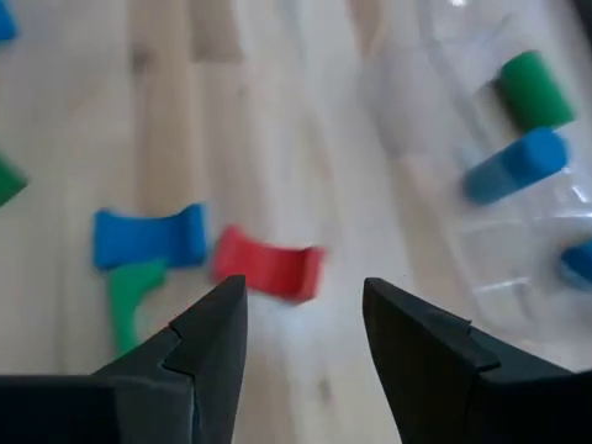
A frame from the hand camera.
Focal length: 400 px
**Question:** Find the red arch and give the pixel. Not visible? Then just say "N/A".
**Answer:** (268, 267)

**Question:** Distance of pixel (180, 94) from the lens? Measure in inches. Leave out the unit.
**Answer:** 10.9

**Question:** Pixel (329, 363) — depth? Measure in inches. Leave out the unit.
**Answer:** 9.7

